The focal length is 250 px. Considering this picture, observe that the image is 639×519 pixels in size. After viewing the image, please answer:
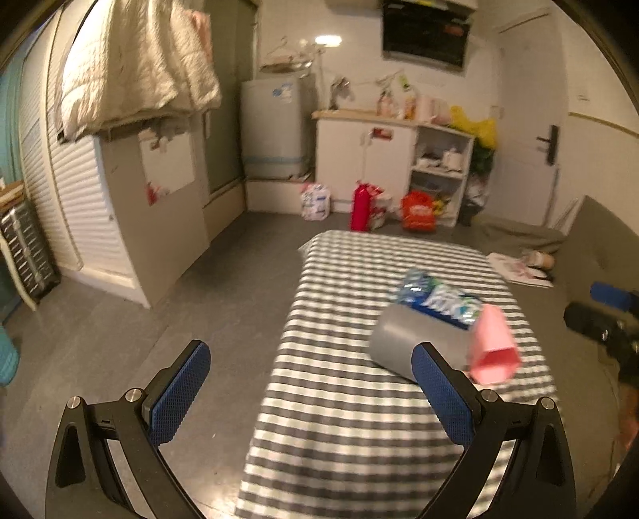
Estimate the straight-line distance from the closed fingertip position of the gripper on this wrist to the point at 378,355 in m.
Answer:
0.124

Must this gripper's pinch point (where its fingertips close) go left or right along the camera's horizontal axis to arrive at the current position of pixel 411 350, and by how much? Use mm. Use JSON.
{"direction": "right", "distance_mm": 95}

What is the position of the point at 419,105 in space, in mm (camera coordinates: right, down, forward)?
(832, -1278, 1424)

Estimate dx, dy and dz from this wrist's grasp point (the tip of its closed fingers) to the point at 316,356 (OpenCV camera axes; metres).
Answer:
(0.006, 0.061, 0.140)

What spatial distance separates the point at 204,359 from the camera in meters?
0.099

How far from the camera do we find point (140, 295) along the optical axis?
965 millimetres

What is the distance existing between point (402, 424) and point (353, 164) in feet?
5.807

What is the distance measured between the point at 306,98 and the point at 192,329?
171.3 cm

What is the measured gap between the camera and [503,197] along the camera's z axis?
1.430m

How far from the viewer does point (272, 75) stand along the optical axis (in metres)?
1.583

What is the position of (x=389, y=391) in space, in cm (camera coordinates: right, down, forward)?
(8.5, 12.7, 23.2)

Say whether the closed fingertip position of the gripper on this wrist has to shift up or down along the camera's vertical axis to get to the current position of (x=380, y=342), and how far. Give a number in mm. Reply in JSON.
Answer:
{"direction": "down", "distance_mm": 32}

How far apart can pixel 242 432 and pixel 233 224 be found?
1.446 m

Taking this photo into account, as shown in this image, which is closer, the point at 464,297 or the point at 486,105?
the point at 464,297

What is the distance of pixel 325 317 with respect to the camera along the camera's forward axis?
321 millimetres

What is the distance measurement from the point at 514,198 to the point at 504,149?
0.456 meters

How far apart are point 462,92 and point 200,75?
80.30 inches

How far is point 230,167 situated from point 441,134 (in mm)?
1682

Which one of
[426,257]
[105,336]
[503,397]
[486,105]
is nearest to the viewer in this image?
[503,397]

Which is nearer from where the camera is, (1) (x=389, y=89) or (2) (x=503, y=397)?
(2) (x=503, y=397)

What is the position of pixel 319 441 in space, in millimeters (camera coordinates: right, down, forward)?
(8, 157, 190)

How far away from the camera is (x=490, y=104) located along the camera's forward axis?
52.87 inches

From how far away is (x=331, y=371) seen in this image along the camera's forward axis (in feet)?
0.834

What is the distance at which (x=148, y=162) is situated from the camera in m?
0.822

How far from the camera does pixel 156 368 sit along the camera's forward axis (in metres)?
0.754

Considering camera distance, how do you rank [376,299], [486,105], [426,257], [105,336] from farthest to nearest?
[486,105]
[105,336]
[426,257]
[376,299]
